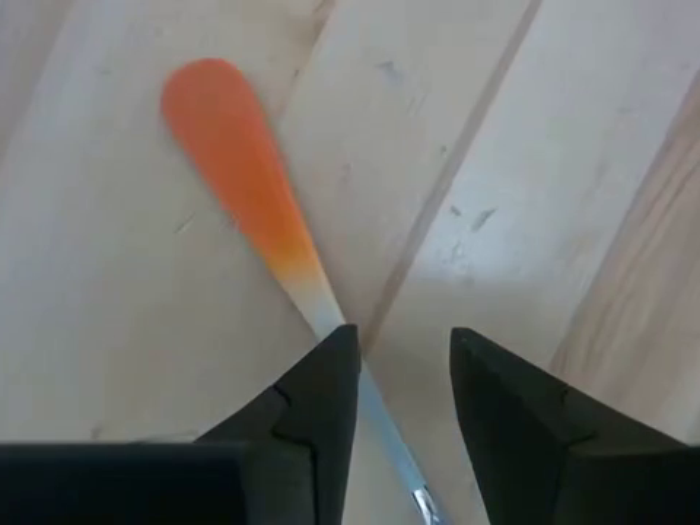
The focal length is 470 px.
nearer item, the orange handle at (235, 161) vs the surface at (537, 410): The surface at (537, 410)
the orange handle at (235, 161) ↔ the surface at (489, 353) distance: 65 millimeters
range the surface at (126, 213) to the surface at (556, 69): 101 millimeters
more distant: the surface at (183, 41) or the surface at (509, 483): The surface at (183, 41)
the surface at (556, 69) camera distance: 107 millimeters
